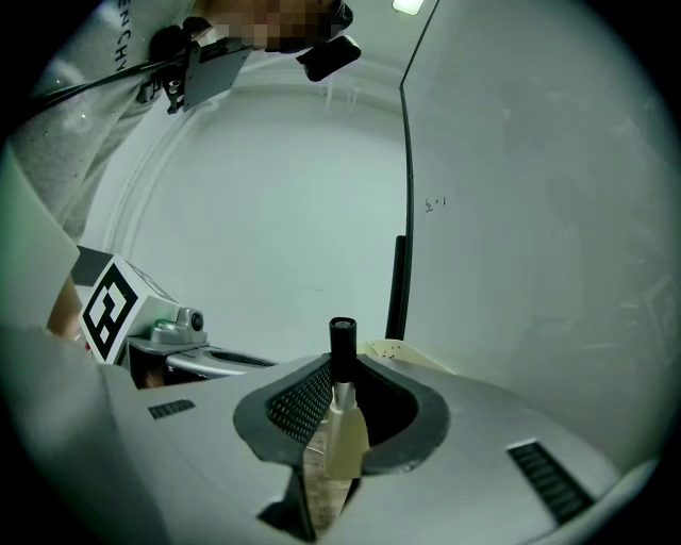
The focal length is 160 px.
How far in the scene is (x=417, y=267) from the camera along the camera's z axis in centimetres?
21.9

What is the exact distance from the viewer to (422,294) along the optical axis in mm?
196

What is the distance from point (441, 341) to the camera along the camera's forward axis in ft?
0.482

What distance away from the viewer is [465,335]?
11.8cm

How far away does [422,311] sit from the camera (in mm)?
190

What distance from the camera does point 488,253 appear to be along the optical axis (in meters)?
0.108

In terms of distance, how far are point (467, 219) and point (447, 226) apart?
0.100 ft

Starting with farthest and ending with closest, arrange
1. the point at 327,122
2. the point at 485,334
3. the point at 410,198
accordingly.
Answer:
the point at 327,122
the point at 410,198
the point at 485,334

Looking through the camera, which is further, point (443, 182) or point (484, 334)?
point (443, 182)

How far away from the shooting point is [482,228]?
11.6 centimetres

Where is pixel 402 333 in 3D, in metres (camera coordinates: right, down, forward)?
(0.092, 0.092, 0.225)

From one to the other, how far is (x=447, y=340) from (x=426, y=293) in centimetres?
6.7

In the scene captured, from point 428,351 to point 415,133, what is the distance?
0.395 m

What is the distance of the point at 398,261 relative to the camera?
26.6 cm

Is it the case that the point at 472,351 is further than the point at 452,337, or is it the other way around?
the point at 452,337

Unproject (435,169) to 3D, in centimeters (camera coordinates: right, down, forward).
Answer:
(13.7, -15.0, 19.2)

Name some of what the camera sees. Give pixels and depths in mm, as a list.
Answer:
- whiteboard marker (343, 358): 94 mm

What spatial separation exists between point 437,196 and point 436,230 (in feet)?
0.162
